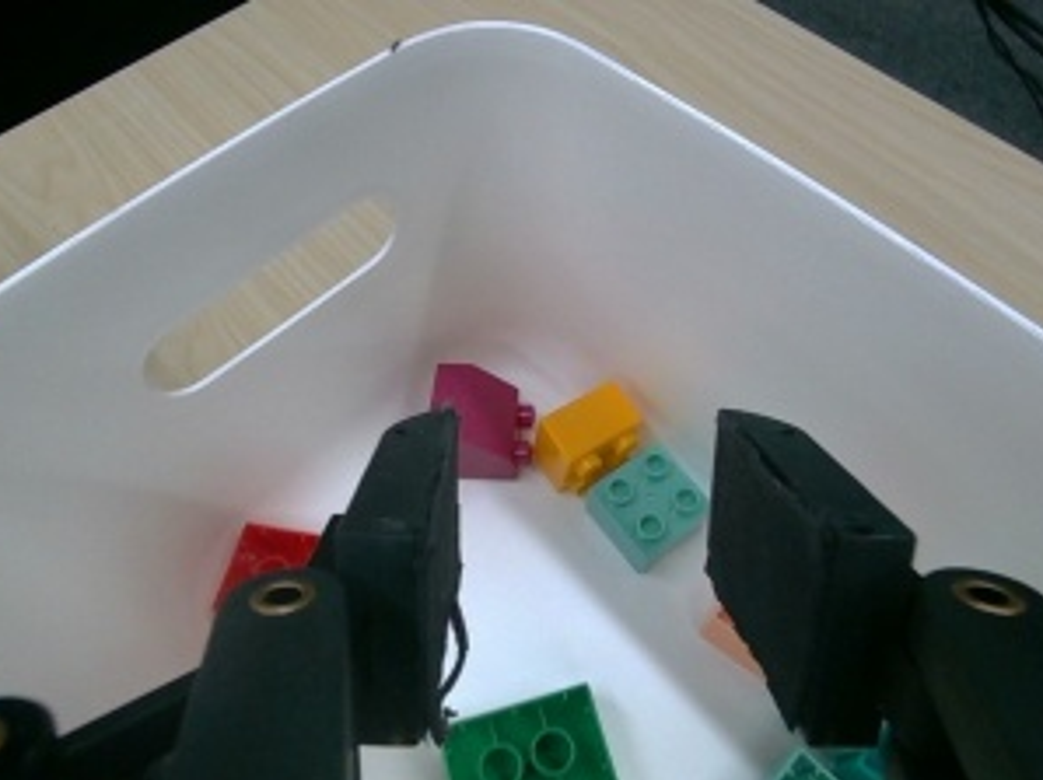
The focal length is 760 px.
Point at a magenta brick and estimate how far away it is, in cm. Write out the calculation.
Pixel: (477, 417)
Edge pixels: (481, 369), (481, 477)
Size in the image = 477 - 369 = 108 px
Physical size ≈ 3.9 cm
Distance from the camera = focal length * physical size / size in the image = 760 * 3.9 / 108 = 27.4 cm
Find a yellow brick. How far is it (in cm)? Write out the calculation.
Pixel: (586, 431)
Edge pixels: (540, 467), (634, 405)
Size in the image = sqrt((634 - 540)^2 + (467 - 405)^2) = 113 px
Physical size ≈ 4.1 cm
Distance from the camera = focal length * physical size / size in the image = 760 * 4.1 / 113 = 27.6 cm
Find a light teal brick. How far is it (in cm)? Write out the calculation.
Pixel: (645, 501)
Edge pixels: (607, 537), (687, 470)
Size in the image = sqrt((687 - 607)^2 + (537 - 470)^2) = 104 px
Physical size ≈ 3.8 cm
Distance from the camera = focal length * physical size / size in the image = 760 * 3.8 / 104 = 27.8 cm
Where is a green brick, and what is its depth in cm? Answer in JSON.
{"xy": [530, 753], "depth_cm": 22.5}
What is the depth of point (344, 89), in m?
0.184
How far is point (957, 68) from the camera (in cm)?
133.6
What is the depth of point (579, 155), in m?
0.210
